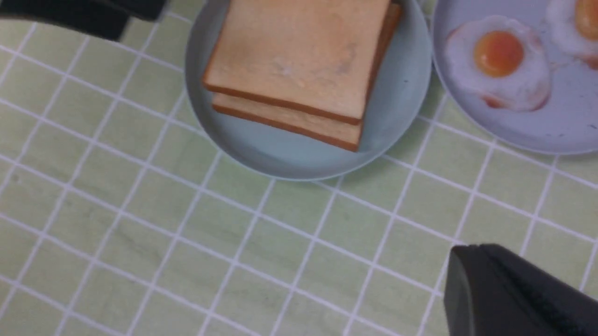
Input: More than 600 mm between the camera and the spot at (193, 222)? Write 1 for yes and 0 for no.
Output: 0
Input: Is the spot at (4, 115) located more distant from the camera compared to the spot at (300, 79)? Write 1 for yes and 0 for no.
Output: 1
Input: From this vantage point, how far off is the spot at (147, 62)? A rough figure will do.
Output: 347 mm
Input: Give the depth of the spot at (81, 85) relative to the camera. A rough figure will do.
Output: 345 mm
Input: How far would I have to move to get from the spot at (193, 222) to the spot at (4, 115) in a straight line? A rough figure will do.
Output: 180 mm
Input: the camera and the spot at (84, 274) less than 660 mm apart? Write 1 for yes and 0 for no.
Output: 1
